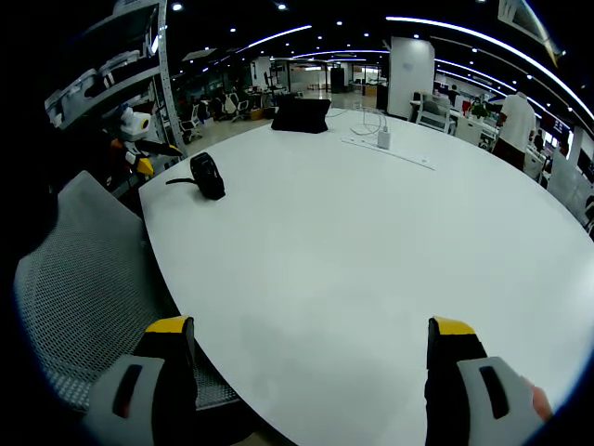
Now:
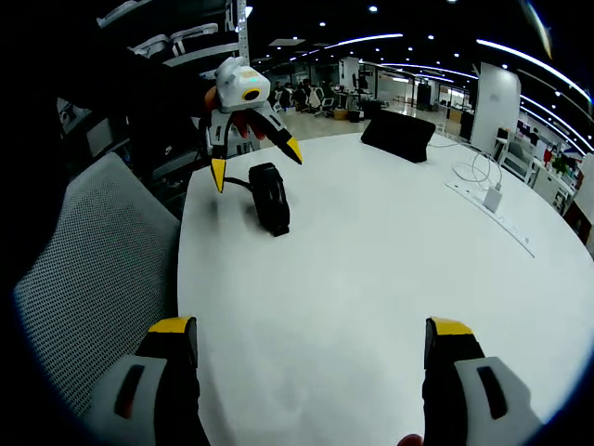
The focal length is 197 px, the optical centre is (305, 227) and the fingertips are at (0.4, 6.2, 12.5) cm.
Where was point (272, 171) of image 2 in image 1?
[206, 157]
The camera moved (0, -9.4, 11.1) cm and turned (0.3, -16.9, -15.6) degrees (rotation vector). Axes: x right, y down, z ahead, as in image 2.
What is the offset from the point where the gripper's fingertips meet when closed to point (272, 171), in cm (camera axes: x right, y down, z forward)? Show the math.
Same point in image 1: (206, 157)
Lens distortion: too large to triangulate
Estimated depth ≈ 26.9 cm
Right of the camera ≈ -4.7 cm
Down from the camera ≈ -8.0 cm
Offset = (right, down, depth) - fingertips = (-4.7, -8.0, 26.9) - (0.4, 6.2, 12.5) = (-5.1, -14.2, 14.4) cm
Between the fingers? no
